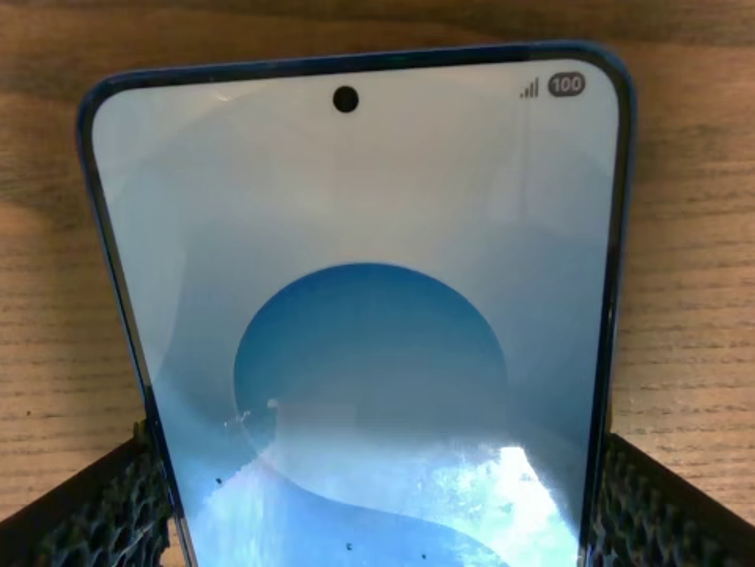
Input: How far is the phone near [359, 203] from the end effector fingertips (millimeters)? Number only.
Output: 50
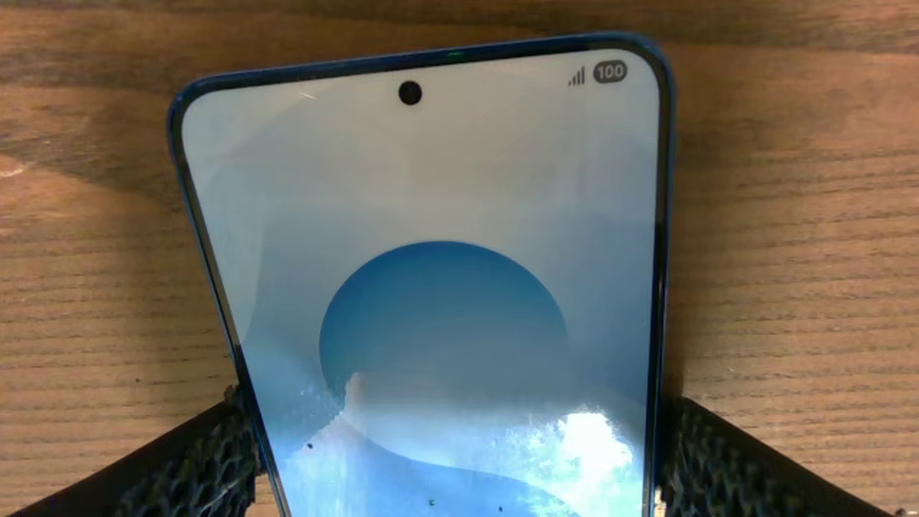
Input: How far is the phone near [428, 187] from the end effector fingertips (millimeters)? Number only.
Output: 51
